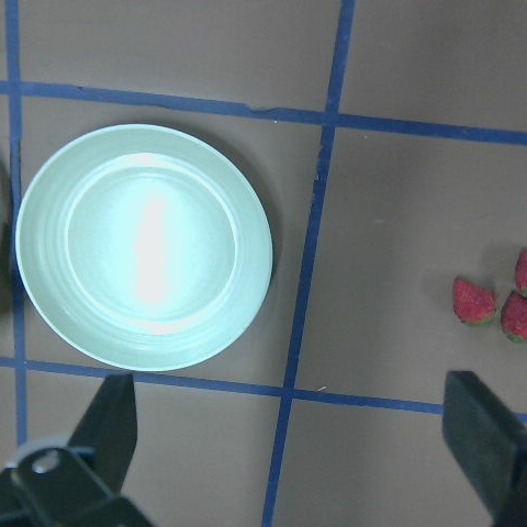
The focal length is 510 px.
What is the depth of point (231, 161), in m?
0.397
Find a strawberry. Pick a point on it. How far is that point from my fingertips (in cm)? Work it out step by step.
Where the fingertips would meet: at (288, 386), depth ≈ 15.9 cm
Strawberry: at (473, 301), depth ≈ 39.9 cm
Ahead = object depth - fingertip depth = 39.9 - 15.9 = 24.0 cm
Right of the fingertips ≈ 16.1 cm
Down from the fingertips ≈ -0.8 cm
Total distance = sqrt(ahead^2 + right^2 + down^2) = sqrt(24.0^2 + 16.1^2 + (-0.8)^2) = 28.9 cm
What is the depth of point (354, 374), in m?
0.450
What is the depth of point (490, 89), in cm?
37.5
